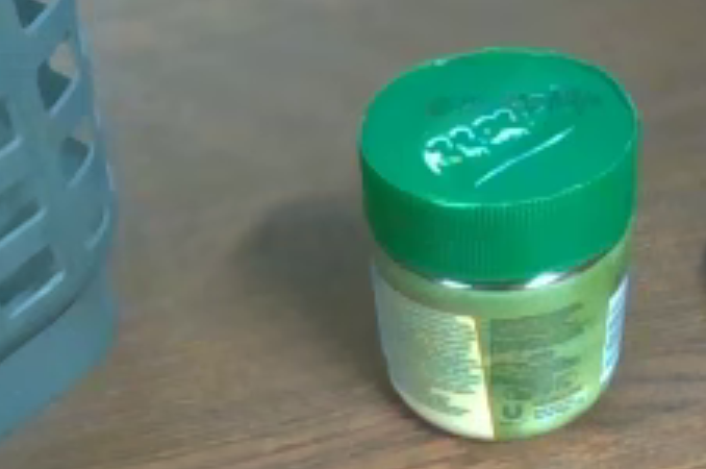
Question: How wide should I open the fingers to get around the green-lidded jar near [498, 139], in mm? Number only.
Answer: 59

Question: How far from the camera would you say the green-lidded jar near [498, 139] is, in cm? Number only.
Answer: 23.7

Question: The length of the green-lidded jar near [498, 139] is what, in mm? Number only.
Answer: 101

